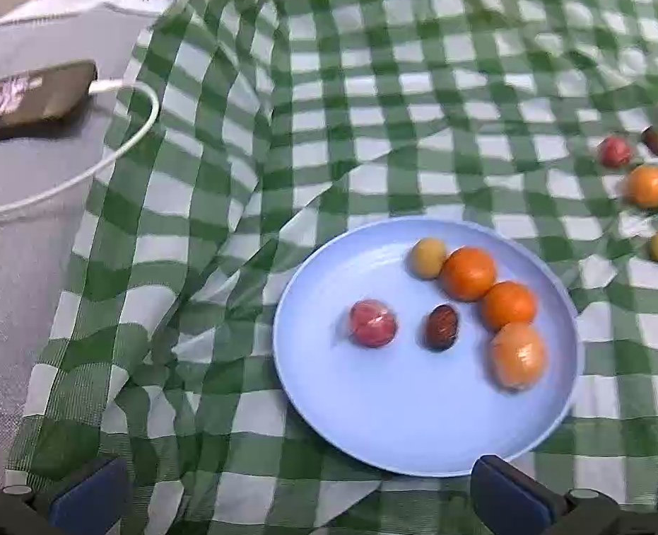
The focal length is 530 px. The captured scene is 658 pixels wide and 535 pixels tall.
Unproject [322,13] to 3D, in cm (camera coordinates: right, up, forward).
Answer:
(-0.5, 31.2, 59.1)

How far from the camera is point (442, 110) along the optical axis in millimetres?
524

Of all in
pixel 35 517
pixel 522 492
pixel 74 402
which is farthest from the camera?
pixel 74 402

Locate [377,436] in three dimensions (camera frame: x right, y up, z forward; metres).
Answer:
(0.029, -0.099, 0.297)

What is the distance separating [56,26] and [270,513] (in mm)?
435

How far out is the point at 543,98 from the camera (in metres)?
0.524

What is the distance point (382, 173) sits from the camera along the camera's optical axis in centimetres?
45.8

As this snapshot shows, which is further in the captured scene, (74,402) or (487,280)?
(487,280)

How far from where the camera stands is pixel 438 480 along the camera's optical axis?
0.905 ft

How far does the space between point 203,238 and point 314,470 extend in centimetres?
16.0

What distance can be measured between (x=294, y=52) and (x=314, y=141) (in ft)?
0.577

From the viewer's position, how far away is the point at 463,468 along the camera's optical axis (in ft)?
0.895

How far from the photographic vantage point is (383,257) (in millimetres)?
386

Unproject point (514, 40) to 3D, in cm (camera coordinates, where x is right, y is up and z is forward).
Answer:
(21.5, 26.7, 54.6)

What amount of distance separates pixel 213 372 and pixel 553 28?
1.758 ft

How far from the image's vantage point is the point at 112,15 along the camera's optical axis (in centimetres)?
41.9

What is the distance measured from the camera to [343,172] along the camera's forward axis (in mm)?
468

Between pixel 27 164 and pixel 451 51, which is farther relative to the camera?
pixel 451 51

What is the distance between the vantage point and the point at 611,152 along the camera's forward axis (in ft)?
1.482

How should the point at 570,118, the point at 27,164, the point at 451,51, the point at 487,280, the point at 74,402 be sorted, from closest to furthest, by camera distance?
the point at 74,402 → the point at 27,164 → the point at 487,280 → the point at 570,118 → the point at 451,51

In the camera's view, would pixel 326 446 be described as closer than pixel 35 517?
No

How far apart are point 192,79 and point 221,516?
14.03 inches

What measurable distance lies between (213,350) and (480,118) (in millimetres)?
353
